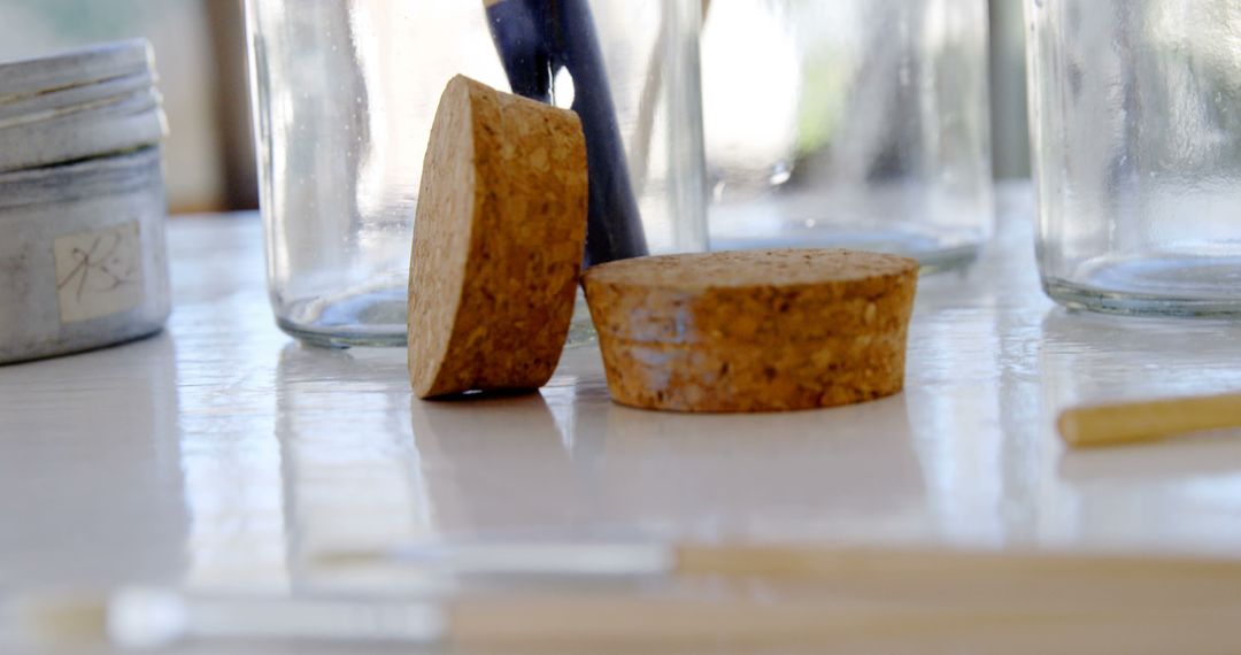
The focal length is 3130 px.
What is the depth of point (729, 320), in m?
0.640
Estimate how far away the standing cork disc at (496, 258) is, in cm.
65.0
